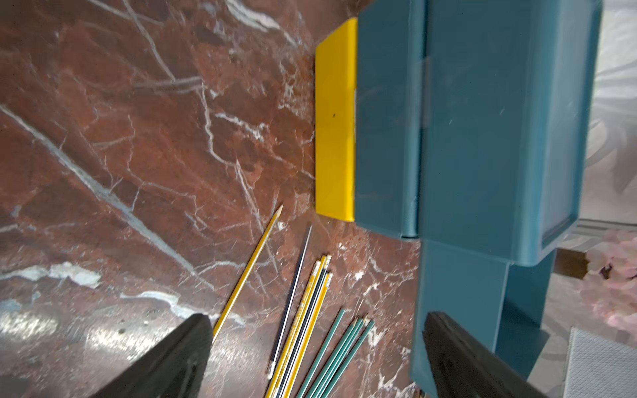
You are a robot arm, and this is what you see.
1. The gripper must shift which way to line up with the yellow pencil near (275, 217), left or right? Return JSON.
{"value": "left"}
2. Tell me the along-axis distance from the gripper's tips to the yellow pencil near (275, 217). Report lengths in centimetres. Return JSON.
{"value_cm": 17.1}
